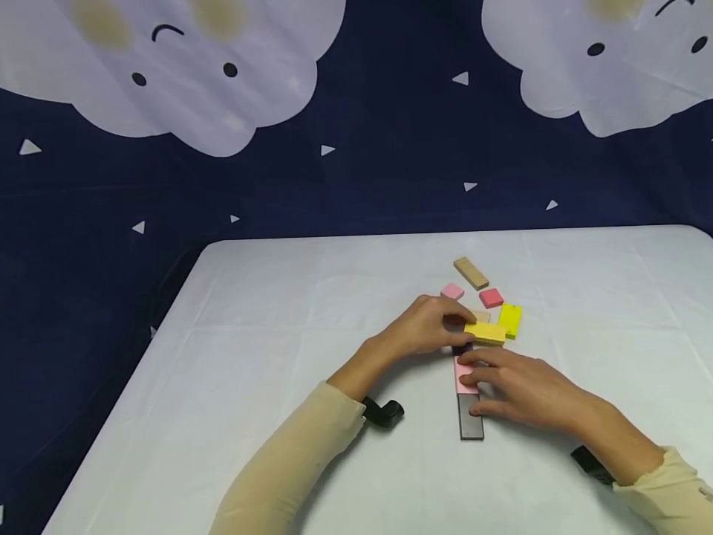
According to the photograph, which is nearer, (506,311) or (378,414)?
(378,414)

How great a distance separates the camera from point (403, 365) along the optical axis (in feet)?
1.736

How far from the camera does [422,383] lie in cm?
50.1

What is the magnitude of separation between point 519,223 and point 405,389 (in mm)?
423

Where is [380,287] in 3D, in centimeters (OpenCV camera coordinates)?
(4.3, 4.0, 63.0)

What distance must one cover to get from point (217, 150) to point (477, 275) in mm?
496

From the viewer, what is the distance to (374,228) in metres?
0.724

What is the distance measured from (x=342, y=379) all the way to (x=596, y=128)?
1.773 feet

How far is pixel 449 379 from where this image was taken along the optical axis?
19.53 inches

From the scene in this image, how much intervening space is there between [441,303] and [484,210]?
0.946 ft

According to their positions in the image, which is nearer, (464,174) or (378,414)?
(378,414)

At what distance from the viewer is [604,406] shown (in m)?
0.347

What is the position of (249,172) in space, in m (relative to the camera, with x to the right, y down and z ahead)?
(-0.186, -0.186, 0.640)

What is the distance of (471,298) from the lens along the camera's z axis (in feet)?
1.896

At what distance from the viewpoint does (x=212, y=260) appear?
0.756 m

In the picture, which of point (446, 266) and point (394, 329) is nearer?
point (394, 329)

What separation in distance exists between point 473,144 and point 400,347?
376mm

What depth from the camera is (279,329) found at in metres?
0.611

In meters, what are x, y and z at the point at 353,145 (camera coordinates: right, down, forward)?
(-0.004, -0.218, 0.569)

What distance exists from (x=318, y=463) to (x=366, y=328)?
9.30 inches

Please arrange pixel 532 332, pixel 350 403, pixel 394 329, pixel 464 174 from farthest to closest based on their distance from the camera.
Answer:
pixel 464 174
pixel 532 332
pixel 394 329
pixel 350 403

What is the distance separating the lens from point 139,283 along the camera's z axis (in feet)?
2.279

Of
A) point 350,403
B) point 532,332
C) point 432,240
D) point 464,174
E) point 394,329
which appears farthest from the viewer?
point 432,240
